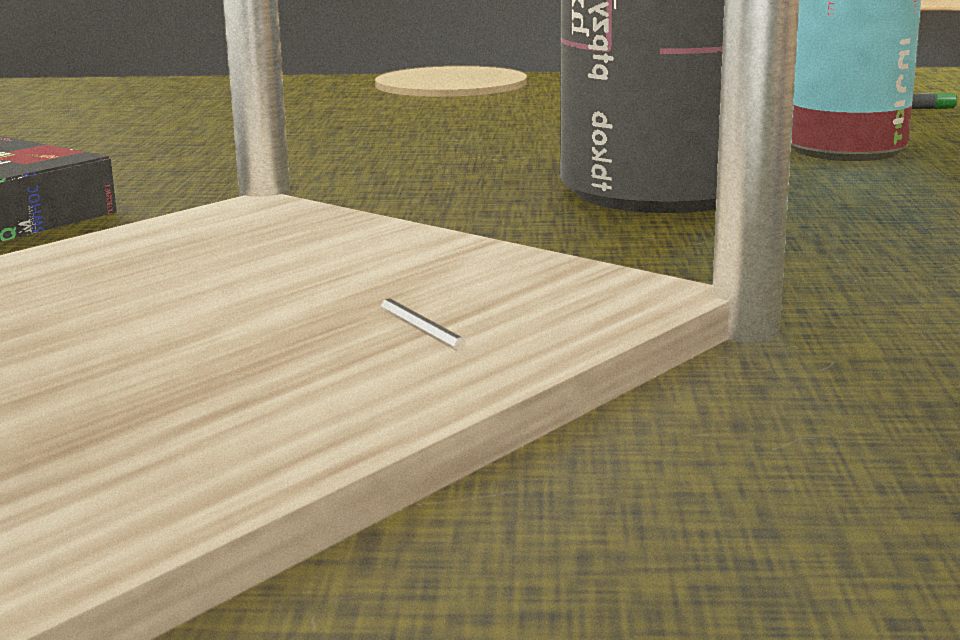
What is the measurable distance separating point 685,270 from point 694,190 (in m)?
0.071

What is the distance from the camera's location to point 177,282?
0.387 m

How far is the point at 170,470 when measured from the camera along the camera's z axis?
26.5cm

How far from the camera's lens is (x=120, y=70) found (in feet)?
11.433

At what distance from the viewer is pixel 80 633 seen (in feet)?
0.707

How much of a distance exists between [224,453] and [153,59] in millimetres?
3344

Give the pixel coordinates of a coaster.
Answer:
[451, 81]

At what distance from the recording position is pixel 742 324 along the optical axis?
0.361 metres

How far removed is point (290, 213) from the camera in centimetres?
46.2

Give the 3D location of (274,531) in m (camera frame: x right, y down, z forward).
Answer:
(-0.038, 0.039, 0.245)

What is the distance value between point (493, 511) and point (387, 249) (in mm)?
162

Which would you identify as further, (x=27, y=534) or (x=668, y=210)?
(x=668, y=210)

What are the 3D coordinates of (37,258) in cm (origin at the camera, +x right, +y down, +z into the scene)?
(-14.0, -1.9, 41.4)

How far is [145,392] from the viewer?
30.5 cm

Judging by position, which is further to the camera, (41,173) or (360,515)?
(41,173)

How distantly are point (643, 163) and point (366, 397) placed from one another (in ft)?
0.720

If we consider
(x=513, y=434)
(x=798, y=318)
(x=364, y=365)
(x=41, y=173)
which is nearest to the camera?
(x=513, y=434)

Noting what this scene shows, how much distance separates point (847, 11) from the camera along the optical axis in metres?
0.554
